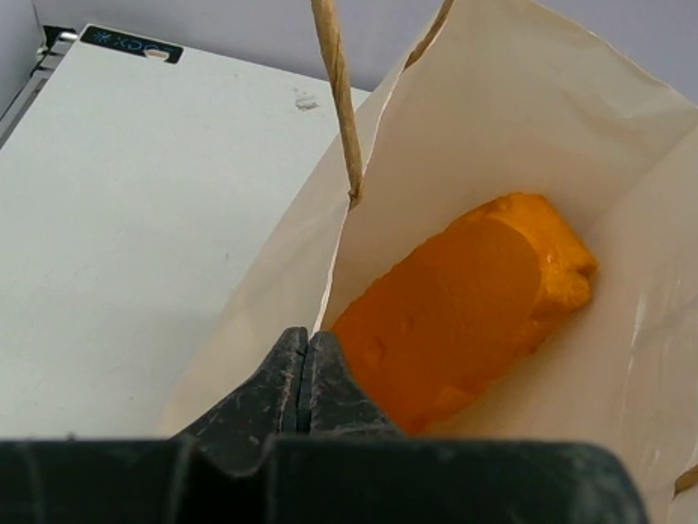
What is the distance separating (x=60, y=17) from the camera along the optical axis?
2.198 ft

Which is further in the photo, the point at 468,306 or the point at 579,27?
the point at 468,306

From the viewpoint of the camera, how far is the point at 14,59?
2.066ft

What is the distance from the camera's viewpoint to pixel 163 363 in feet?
1.467

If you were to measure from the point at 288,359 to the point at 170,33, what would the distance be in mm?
660

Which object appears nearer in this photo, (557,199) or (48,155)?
(557,199)

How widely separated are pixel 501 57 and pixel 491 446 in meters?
0.268

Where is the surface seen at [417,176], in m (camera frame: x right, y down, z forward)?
(0.036, -0.045, 0.315)

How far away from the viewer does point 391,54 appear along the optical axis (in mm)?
690

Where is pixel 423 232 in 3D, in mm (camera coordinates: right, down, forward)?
(42, -16, 335)

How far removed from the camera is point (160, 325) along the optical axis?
467mm

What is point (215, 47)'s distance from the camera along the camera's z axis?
693 mm

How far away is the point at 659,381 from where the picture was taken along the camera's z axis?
9.02 inches

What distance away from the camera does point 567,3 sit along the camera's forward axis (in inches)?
24.52

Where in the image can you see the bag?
[585, 137]

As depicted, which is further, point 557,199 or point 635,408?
point 557,199

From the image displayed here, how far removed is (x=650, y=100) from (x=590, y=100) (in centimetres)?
2.5

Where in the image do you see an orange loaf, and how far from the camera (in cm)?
(465,306), 30.3 cm

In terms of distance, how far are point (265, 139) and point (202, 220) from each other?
13.4 centimetres
